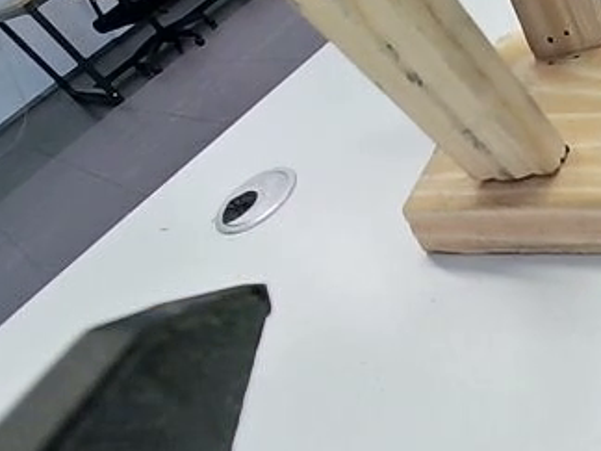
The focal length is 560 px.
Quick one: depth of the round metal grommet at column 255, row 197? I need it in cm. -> 40.0
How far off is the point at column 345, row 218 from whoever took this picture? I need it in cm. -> 32.5
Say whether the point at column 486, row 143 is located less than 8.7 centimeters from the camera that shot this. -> no
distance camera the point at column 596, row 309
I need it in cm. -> 18.8
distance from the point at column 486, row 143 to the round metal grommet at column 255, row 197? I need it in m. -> 0.223
